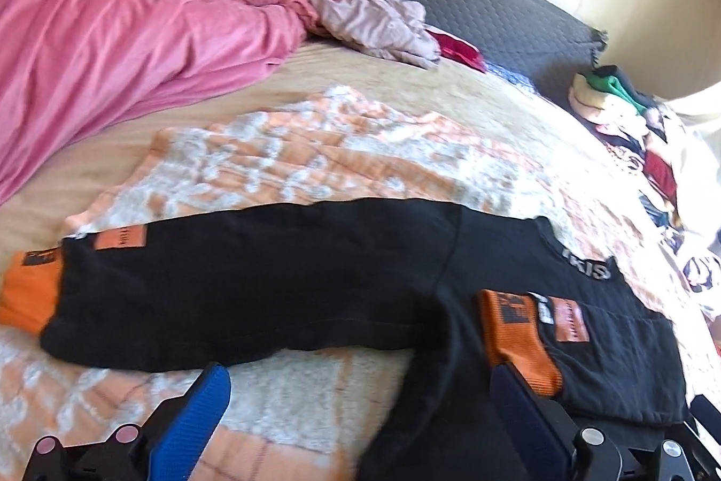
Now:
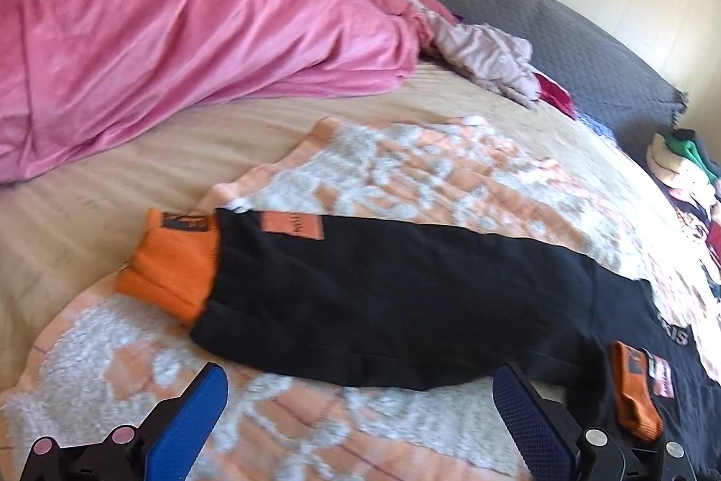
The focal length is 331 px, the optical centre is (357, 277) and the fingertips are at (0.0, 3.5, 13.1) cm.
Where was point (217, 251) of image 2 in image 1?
[60, 276]
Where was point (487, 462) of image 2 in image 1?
[292, 438]
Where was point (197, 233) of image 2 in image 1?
[46, 264]
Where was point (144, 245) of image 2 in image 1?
[5, 283]
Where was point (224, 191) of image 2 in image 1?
[72, 222]
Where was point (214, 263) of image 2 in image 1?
[57, 286]
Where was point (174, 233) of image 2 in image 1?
[29, 268]
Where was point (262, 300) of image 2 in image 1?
[87, 310]
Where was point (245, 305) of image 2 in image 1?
[75, 316]
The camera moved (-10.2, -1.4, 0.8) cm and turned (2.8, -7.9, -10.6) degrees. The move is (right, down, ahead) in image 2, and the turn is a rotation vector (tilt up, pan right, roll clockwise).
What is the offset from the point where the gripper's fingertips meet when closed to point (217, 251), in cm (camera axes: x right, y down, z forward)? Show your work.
Match in image 1: (60, 276)
Lens distortion: too large to triangulate
Estimated depth ≈ 18.3 cm
Right of the camera ≈ -8.3 cm
Down from the camera ≈ -1.6 cm
From the fingertips = (right, down, depth) − fingertips = (-8.3, -1.6, 18.3) − (0.0, 3.5, 13.1) = (-8.3, -5.1, 5.2) cm
Would closing now pinch that exact spot? no
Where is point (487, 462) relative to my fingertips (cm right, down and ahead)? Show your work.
Match in image 1: (292, 438)
Lens distortion: too large to triangulate
Estimated depth ≈ 15.3 cm
Right of the camera ≈ 7.3 cm
Down from the camera ≈ 10.3 cm
From the fingertips = (right, down, depth) − fingertips = (7.3, 10.3, 15.3) − (0.0, 3.5, 13.1) = (7.3, 6.8, 2.2) cm
Would closing now pinch that exact spot? no
